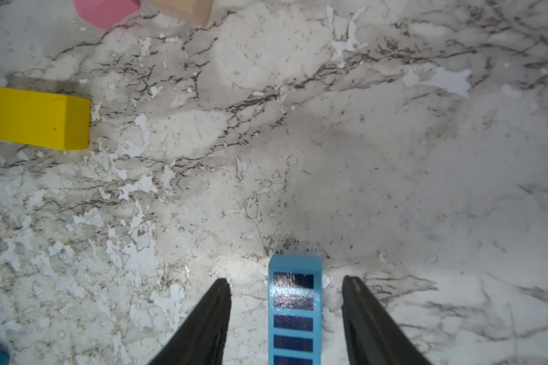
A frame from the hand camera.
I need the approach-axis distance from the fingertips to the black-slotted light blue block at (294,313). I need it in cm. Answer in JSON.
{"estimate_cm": 0.9}
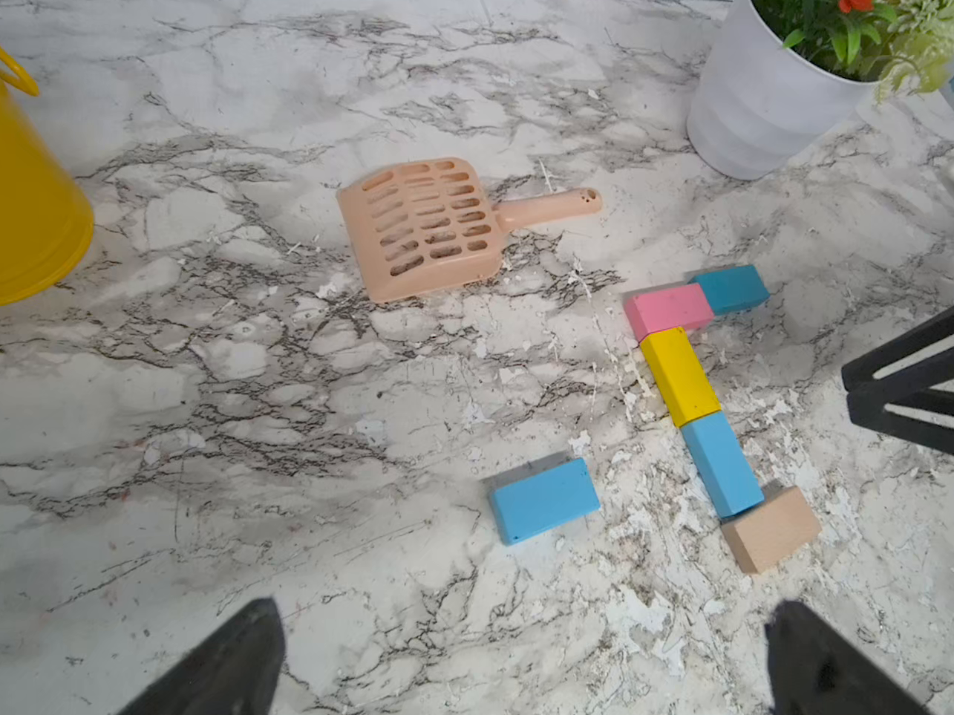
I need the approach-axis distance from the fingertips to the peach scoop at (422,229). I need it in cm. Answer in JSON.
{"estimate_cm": 25.5}
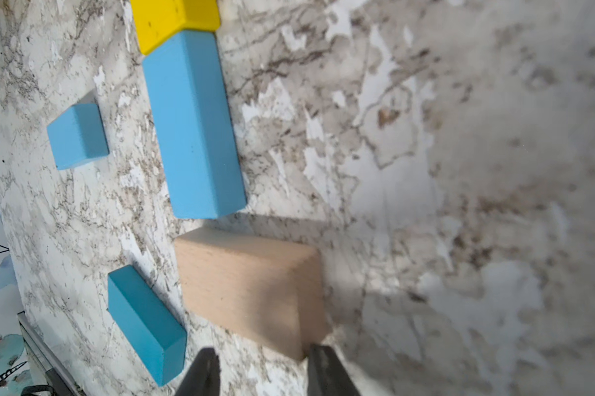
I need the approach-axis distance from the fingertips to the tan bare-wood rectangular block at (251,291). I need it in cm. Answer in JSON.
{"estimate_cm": 1.5}
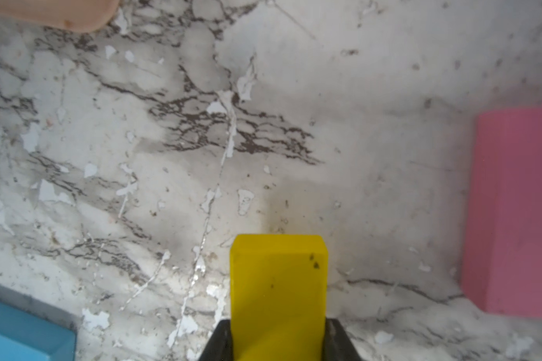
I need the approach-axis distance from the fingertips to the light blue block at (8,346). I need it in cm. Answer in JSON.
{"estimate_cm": 1.3}
